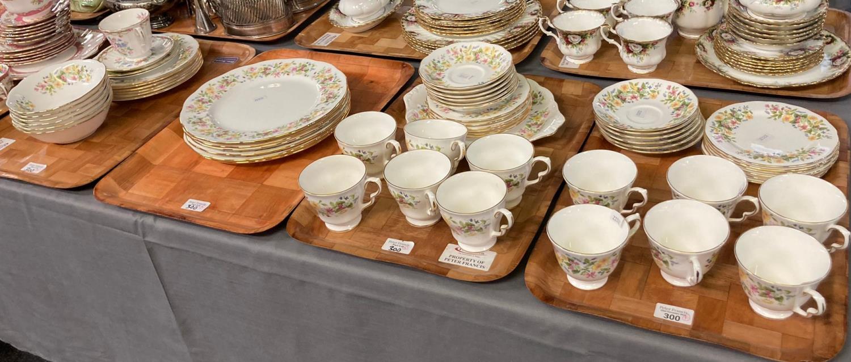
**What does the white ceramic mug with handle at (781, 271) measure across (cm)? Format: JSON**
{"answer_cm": 9.4}

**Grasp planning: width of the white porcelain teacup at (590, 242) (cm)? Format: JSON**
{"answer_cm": 8.9}

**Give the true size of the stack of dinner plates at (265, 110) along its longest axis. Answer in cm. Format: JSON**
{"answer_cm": 24.5}

